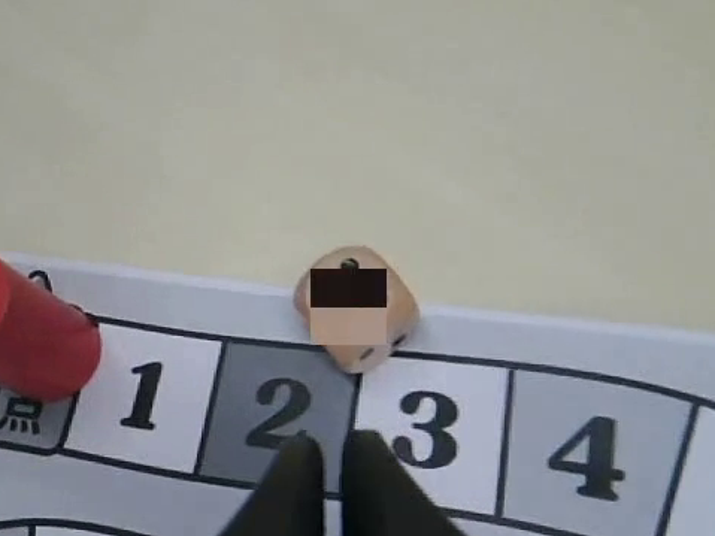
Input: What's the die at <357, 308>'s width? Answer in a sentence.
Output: Side to side, the width of the die at <357, 308> is about 3.5 cm.
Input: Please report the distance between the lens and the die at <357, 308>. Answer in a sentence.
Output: Along the camera's viewing axis, the die at <357, 308> is 20.8 cm out.
